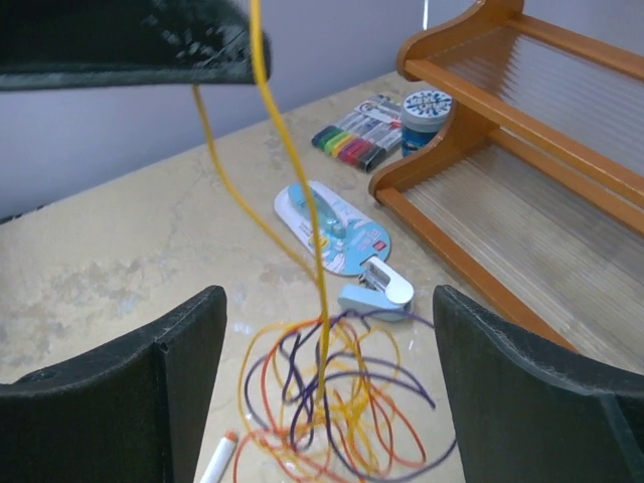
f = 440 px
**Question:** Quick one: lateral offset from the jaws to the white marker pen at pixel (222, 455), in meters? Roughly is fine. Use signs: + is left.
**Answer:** 0.08

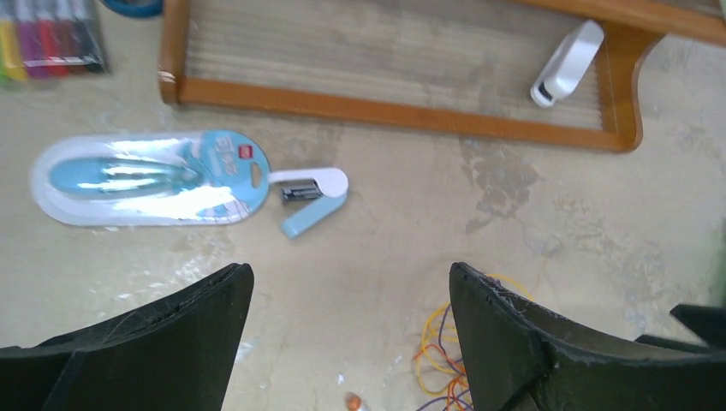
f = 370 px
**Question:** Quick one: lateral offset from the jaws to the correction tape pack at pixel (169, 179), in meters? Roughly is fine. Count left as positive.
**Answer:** 0.15

